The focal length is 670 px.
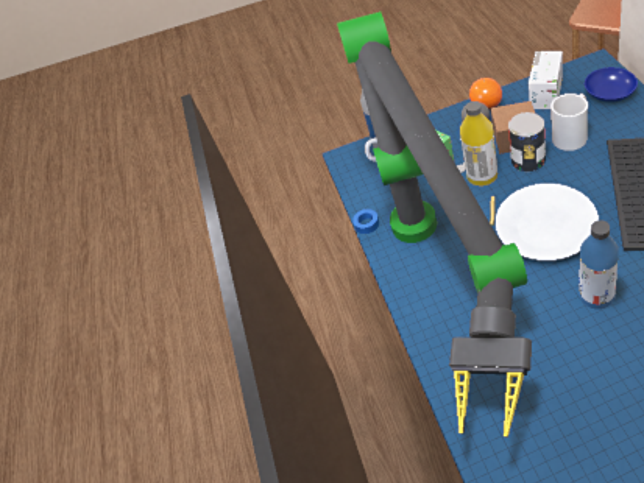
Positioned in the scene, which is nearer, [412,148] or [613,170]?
[412,148]

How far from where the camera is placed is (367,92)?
1.162m

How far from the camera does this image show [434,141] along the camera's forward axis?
1.071 metres

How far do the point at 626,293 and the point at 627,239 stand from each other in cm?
11.6

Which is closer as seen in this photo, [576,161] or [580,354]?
[580,354]

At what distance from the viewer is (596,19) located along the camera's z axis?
7.814 feet

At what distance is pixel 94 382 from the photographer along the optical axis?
2.512 m

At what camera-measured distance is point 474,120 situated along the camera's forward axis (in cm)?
127.5

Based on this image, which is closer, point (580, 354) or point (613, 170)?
point (580, 354)

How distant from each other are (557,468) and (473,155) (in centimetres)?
62.1

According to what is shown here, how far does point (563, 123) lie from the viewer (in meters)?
1.332

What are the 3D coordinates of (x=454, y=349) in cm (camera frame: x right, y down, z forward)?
(20.4, 16.6, 102.2)

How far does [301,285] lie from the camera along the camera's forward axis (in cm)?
253.5

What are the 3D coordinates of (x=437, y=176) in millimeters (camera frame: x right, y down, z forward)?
(186, -105, 1061)

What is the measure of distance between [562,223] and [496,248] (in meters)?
0.301

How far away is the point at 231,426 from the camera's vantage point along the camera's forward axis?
2.241 metres

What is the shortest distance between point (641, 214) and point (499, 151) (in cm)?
34.6

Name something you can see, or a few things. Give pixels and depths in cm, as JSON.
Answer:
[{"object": "box", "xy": [546, 78], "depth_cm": 143.9}, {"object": "can", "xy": [527, 142], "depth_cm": 130.6}, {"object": "mug", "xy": [569, 126], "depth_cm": 133.2}, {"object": "bowl", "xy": [610, 84], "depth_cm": 147.5}]
